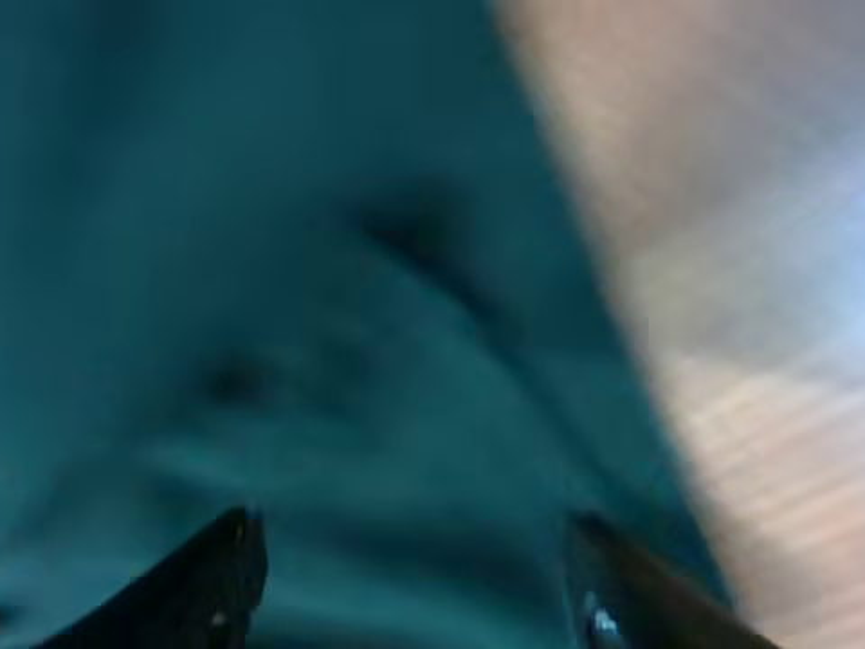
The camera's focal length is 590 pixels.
The camera is separated from the garment located at (220,291) by 0.146 meters.
For the TCP to aim directly at the garment located at (220,291), the required in-plane correction is 0.048 meters to the left and 0.018 meters up.
